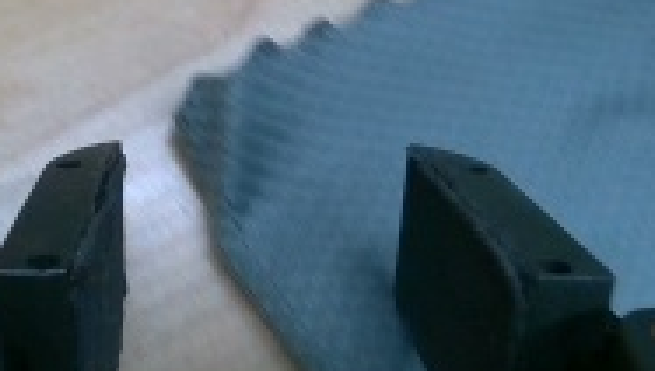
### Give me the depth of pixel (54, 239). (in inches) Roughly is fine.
3

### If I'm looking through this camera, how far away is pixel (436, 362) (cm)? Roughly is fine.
9

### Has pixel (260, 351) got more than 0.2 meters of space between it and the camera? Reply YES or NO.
NO

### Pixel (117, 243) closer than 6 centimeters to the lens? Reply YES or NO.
NO

